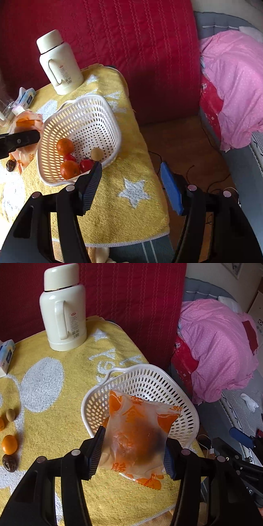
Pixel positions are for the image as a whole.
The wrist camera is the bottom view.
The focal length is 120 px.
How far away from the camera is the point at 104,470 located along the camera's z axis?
7.55 inches

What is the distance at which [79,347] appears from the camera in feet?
1.05

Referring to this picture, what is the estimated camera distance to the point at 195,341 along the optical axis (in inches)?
36.29

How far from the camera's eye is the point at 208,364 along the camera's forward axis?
82.0 cm

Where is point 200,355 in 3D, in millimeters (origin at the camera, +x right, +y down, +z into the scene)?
(571, -320, 882)

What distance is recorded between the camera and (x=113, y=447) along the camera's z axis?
0.313 ft

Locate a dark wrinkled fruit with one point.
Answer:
[9,463]

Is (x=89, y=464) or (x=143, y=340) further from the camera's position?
(x=143, y=340)

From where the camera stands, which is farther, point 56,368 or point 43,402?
point 56,368

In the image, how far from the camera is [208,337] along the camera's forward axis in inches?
30.96

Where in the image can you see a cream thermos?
(64,309)

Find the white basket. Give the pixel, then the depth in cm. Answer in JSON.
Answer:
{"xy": [188, 405], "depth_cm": 21.0}

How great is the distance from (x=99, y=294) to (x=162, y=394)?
75.5 cm

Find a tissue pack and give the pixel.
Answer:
[0,359]

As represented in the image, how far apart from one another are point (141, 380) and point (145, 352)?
84.6cm

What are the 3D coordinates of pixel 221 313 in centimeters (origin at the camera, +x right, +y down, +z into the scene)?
(86.1, -78.4, 76.4)

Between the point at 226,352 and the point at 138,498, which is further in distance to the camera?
the point at 226,352

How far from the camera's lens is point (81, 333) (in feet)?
1.00

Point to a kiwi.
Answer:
(11,415)

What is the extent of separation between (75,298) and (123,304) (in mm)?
619

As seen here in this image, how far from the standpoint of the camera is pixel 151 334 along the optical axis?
3.016 ft

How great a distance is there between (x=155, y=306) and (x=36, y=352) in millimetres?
852

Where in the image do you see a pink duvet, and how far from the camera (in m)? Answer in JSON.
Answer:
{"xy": [218, 348], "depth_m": 0.727}
